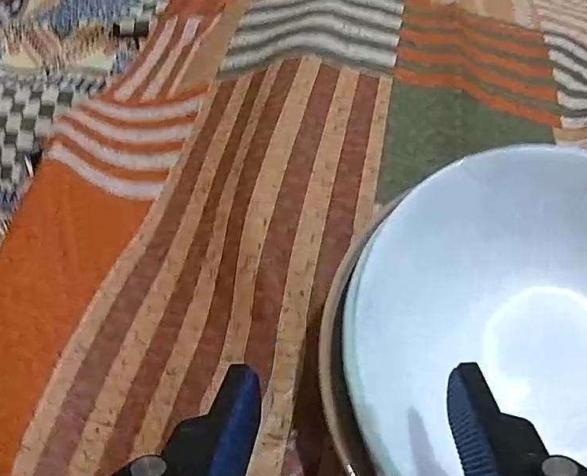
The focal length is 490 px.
Prompt: Camera distance of point [188, 95] in m? Reply in plain English.
Response: Point [188, 95] is at a depth of 0.311 meters.

Prompt: Report the depth value at point [517, 255]. Use m. Reply in plain English.
Response: Seen from the camera, point [517, 255] lies at a depth of 0.166 meters.

Prompt: How much greater is the camera distance to point [278, 83] than to point [207, 244] in m? Reply in plain English.
Response: From the viewpoint, point [278, 83] is farther than point [207, 244] by approximately 0.049 meters.

Prompt: closest to cam between point [306, 404] and point [13, 12]? Reply in plain English.
Response: Of point [306, 404] and point [13, 12], nearest the camera position is point [306, 404].

